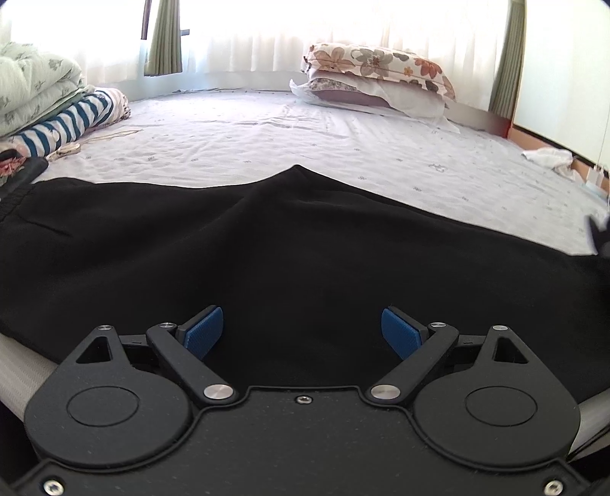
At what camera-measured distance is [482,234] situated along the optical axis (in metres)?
0.29

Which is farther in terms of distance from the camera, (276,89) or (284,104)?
(276,89)

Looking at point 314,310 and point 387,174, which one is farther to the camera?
point 387,174

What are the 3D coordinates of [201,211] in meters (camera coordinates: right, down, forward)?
(-0.093, -0.024, 0.242)

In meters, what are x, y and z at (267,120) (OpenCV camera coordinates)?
(-0.099, -0.313, 0.706)

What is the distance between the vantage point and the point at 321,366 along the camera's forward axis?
0.15 metres

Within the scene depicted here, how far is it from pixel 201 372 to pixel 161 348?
0.02 meters

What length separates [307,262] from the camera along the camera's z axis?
0.710 ft

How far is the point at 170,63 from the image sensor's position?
137.0 cm

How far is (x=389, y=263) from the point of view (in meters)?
0.23

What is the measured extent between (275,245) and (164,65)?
175.9 cm

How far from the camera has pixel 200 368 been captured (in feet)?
0.23

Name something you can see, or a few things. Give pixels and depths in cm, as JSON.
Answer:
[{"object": "pants", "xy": [266, 248], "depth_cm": 21.8}, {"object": "striped cloth", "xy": [76, 118], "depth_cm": 55.6}]

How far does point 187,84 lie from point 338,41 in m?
1.01

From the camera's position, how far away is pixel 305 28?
137.0cm

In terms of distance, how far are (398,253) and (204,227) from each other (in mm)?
168

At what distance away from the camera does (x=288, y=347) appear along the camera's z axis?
15.4 cm

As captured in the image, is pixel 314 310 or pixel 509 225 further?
pixel 509 225
